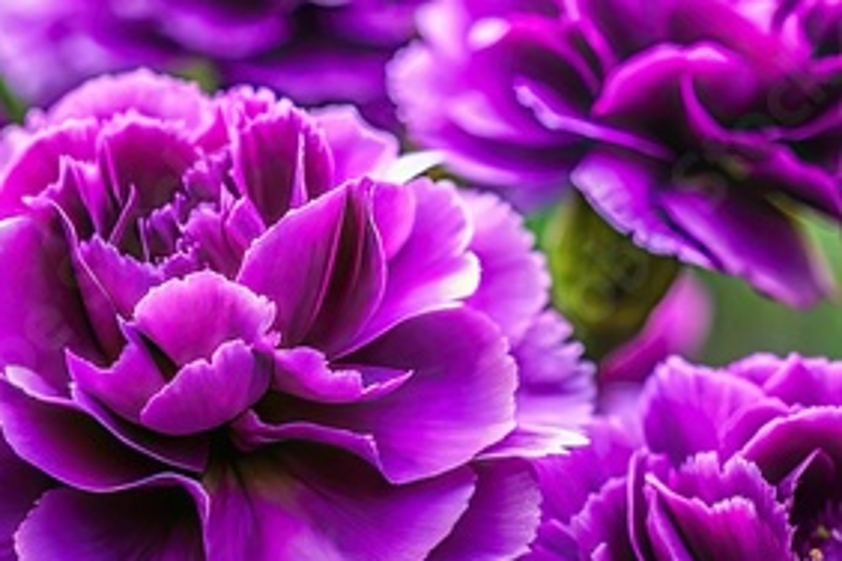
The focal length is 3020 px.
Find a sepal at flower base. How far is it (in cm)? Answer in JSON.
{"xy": [601, 279], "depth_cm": 31.6}
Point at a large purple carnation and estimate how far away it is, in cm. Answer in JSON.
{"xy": [201, 386], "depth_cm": 24.6}
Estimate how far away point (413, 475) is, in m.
0.25
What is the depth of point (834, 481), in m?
0.27
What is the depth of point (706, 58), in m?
0.30
